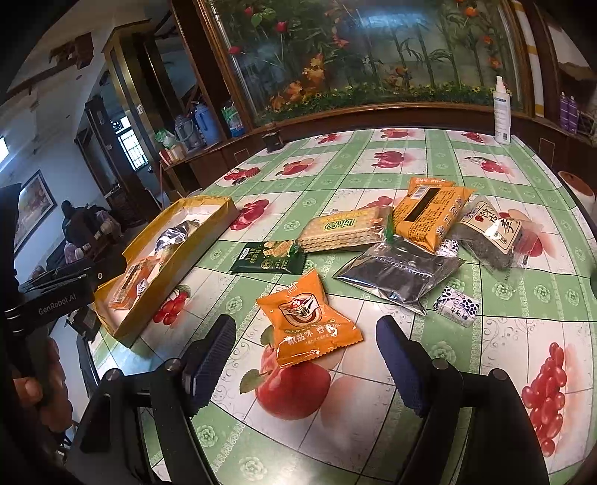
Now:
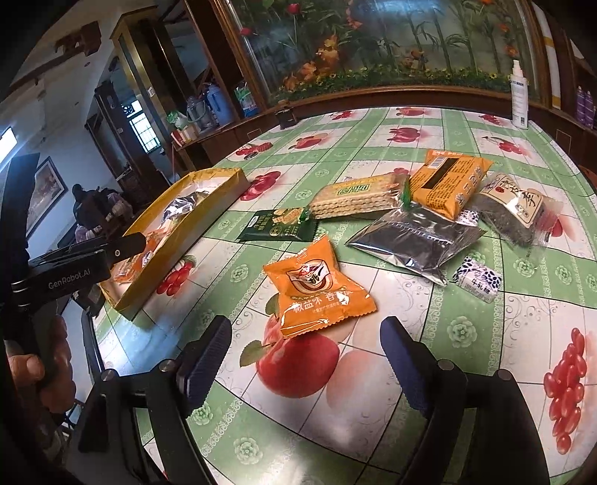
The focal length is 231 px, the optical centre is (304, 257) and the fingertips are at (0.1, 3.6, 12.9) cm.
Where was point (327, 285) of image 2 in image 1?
[317, 318]
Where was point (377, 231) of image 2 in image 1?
[362, 265]
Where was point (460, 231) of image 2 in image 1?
[439, 264]
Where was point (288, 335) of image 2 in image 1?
[283, 365]
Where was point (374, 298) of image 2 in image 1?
[360, 329]
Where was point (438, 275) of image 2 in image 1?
[418, 306]
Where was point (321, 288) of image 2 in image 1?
[312, 320]
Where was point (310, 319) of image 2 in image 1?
[302, 350]
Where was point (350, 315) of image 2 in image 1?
[338, 345]
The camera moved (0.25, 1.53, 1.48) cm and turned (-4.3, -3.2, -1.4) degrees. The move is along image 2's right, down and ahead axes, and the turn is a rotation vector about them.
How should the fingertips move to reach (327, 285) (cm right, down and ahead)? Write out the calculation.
Match in image 1: (317, 318)
Lens distortion: too large to triangulate
Depth ≈ 16.6 cm
Right of the camera = (x - centre x) × depth / focal length = (327 - 304) × 16.6 / 231 = 1.7 cm
Down from the camera = (y - centre y) × depth / focal length = (285 - 257) × 16.6 / 231 = 2.0 cm
From the fingertips = (right, down, depth) - fingertips = (1.7, 2.0, 16.6) - (0.1, 3.6, 12.9) = (1.6, -1.6, 3.7) cm
Between the fingers? no
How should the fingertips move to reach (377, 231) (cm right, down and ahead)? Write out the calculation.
Match in image 1: (362, 265)
Lens distortion: too large to triangulate
Depth ≈ 18.1 cm
Right of the camera ≈ 6.0 cm
Down from the camera ≈ -2.1 cm
From the fingertips = (right, down, depth) - fingertips = (6.0, -2.1, 18.1) - (0.1, 3.6, 12.9) = (5.9, -5.7, 5.2) cm
Between the fingers? no
